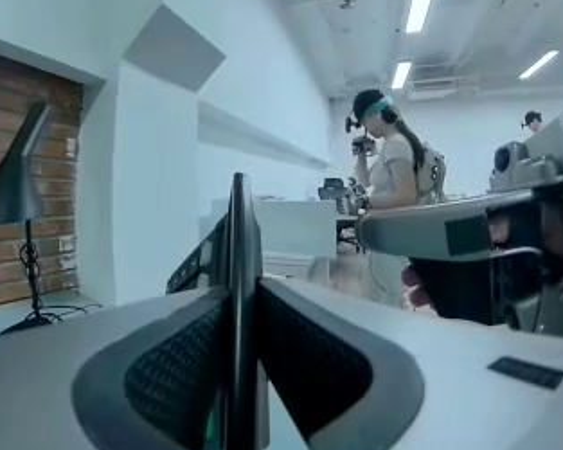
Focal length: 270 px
I'd like the distance from the camera to point <169, 162>. -> About 2.8 feet.
For this image, is point <360, 49> less than 20 feet away from the camera? Reply YES or NO. -> YES.
Need depth of point <288, 164> from the camera. -> About 10.1 feet from the camera.
how far is point <288, 164> from point <151, 265> in real life -> Looks like 8.0 feet.
Point <151, 265> vs point <294, 170>: is the first one nearer the camera? Reply YES or NO. -> YES.
Tell me the distance between the camera and point <229, 74>. -> I'd estimate 4.3 feet.
